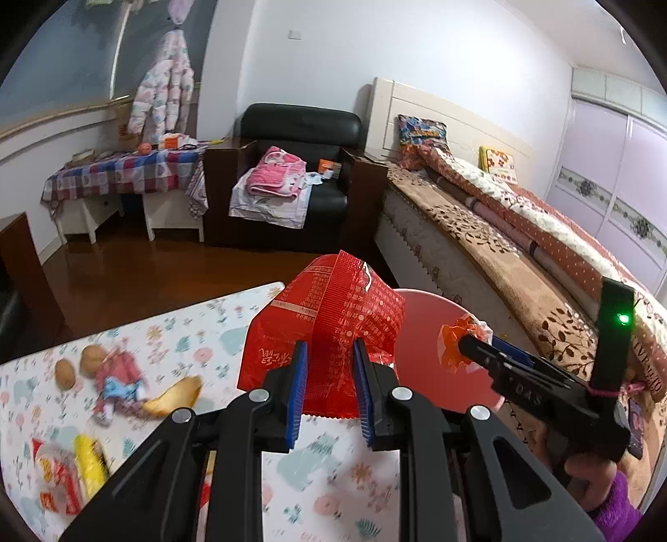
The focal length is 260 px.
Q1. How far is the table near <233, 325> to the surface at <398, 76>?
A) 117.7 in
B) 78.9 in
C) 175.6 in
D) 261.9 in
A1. B)

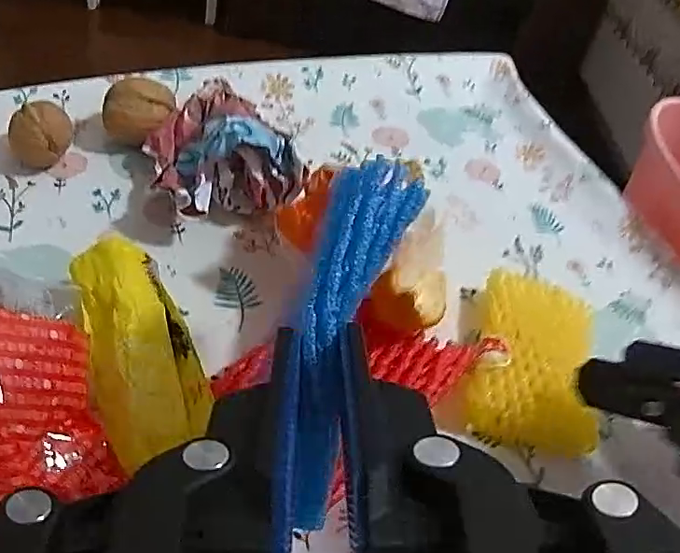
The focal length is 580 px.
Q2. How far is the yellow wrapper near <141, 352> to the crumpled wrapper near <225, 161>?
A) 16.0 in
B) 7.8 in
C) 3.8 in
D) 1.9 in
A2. C)

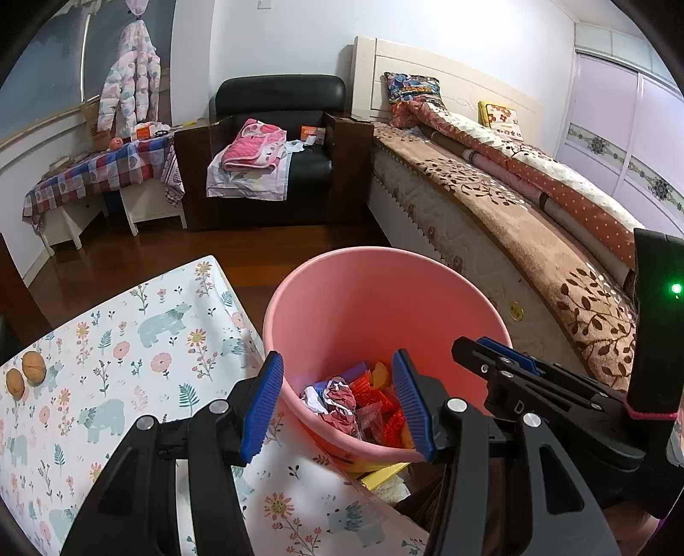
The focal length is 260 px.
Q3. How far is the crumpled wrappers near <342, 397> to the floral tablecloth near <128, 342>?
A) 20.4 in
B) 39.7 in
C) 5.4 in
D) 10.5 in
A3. D)

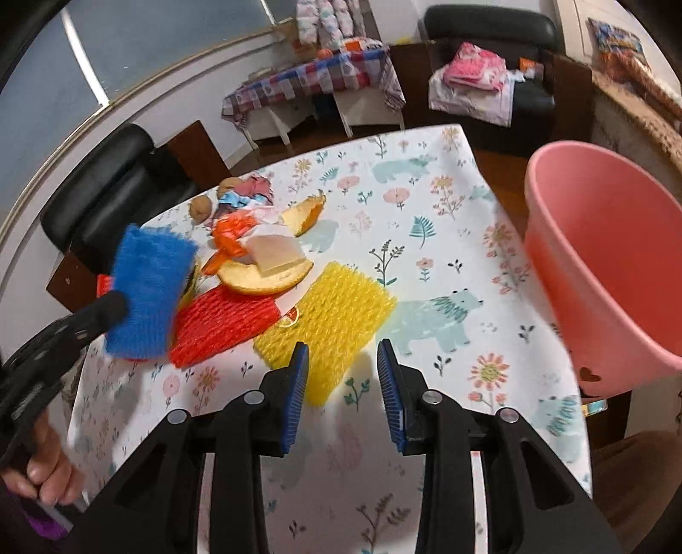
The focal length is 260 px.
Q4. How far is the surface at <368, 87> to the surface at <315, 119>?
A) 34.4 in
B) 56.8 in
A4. A)

